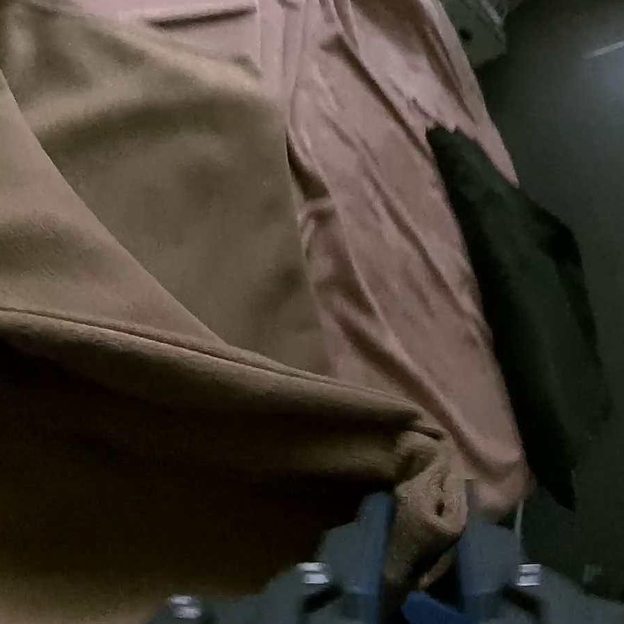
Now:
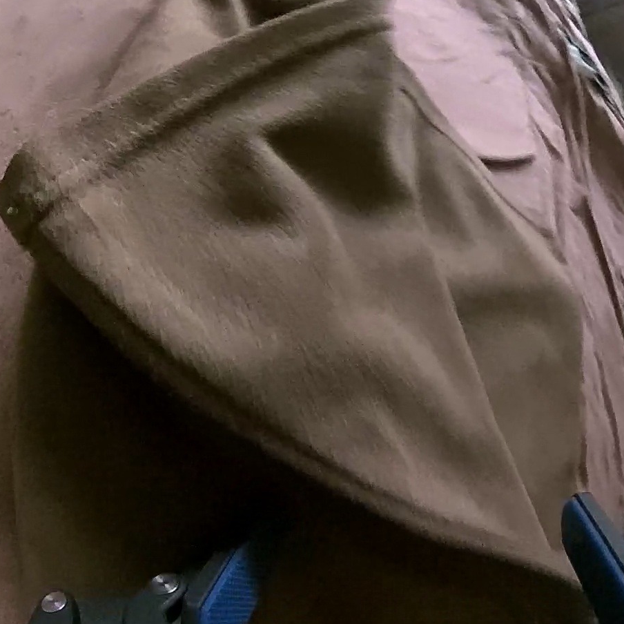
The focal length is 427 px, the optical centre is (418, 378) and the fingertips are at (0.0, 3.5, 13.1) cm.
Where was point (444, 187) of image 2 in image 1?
[62, 53]
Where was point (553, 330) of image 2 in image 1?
[227, 137]
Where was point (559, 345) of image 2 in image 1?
[236, 150]
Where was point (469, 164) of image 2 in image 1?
[106, 27]
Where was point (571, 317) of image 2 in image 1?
[254, 119]
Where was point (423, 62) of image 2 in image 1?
out of view
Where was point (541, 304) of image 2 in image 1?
[205, 116]
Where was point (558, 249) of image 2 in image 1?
[256, 71]
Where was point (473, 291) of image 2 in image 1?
[91, 123]
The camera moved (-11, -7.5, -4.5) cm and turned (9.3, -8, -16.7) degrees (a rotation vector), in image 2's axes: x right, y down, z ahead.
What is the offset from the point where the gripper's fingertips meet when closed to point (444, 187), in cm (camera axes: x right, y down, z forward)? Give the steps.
Same point in image 1: (62, 53)
Lens distortion: too large to triangulate
Depth: about 18.5 cm
Right of the camera: about 1.2 cm
Down from the camera: about -9.0 cm
Offset = (right, down, depth) - fingertips = (1.2, -9.0, 18.5) - (0.0, 3.5, 13.1) = (1.2, -12.5, 5.4) cm
Between the fingers? no
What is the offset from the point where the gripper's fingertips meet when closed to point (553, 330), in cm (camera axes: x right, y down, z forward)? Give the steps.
Same point in image 1: (227, 137)
Lens distortion: too large to triangulate
Depth: about 23.7 cm
Right of the camera: about 7.8 cm
Down from the camera: about -2.8 cm
Offset = (right, down, depth) - fingertips = (7.8, -2.8, 23.7) - (0.0, 3.5, 13.1) = (7.8, -6.3, 10.6) cm
Between the fingers? no
